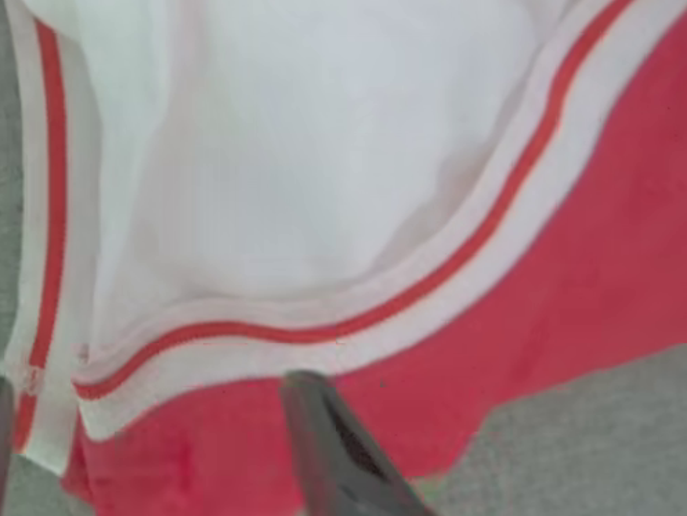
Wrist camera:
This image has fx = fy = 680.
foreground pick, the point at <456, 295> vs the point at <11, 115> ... point at <11, 115>
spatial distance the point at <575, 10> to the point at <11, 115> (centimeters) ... 12.3
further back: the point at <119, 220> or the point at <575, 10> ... point at <575, 10>
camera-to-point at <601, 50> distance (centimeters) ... 16.5
